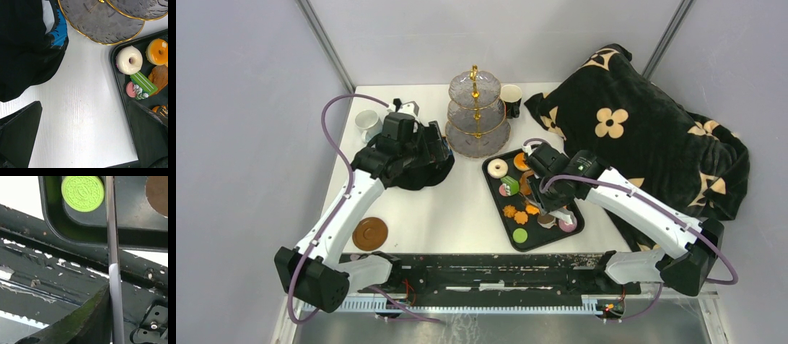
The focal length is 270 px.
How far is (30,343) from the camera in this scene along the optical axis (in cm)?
7.4

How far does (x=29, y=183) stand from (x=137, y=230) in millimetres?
126

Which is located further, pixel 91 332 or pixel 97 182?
pixel 97 182

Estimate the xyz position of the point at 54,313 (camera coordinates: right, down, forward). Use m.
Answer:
(-0.038, 0.075, 0.391)

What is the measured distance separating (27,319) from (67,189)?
205 millimetres

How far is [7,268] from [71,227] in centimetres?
10.9

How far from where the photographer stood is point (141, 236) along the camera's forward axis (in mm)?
297

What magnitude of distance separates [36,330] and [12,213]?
0.576 feet

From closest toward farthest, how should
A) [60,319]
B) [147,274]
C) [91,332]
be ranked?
[91,332] → [147,274] → [60,319]

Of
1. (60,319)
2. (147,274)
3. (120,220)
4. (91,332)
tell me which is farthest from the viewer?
(60,319)

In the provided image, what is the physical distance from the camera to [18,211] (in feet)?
1.091

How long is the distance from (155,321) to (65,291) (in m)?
0.130

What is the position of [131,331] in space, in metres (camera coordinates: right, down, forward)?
(0.067, 0.102, 0.379)

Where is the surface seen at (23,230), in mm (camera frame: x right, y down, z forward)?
(-69, -36, 350)

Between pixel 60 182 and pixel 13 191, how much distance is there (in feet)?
0.178

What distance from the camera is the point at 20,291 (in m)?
0.380

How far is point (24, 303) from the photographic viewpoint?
39.1cm

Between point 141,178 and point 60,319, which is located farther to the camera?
point 60,319

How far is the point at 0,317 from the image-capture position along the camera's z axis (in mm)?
413

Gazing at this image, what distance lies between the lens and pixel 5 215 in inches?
13.36

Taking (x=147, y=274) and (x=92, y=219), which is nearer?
(x=92, y=219)

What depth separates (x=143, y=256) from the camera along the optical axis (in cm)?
32.4

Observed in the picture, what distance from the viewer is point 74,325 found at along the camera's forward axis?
9.2 cm
